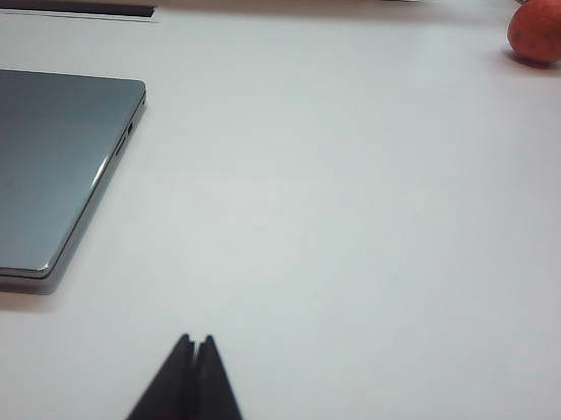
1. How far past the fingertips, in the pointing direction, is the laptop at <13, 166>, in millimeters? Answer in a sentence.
Depth-wise, along the approach, the laptop at <13, 166> lies in front of the fingers by 200 mm.
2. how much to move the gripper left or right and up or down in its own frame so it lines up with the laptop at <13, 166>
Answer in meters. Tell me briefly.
Move the gripper 0.146 m left and 0.074 m down.
